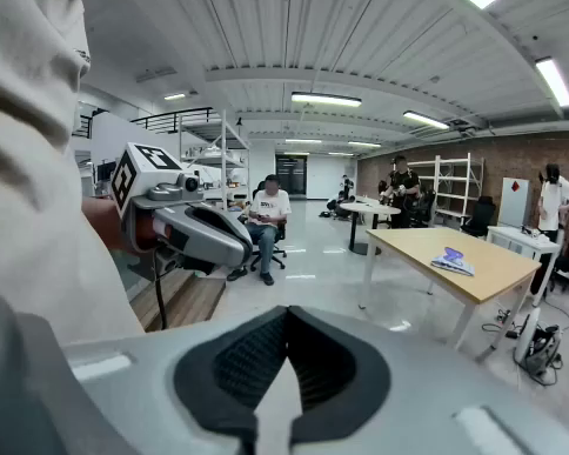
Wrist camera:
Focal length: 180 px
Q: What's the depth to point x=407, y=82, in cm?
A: 212.3 centimetres.
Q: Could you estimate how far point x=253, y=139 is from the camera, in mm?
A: 5695 millimetres.
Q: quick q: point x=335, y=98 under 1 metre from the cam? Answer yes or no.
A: No.
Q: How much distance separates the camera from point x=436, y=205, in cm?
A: 419.9 centimetres.
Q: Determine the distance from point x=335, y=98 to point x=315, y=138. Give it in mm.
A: 3250 millimetres.
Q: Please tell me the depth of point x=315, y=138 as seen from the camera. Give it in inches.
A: 221.3 inches.
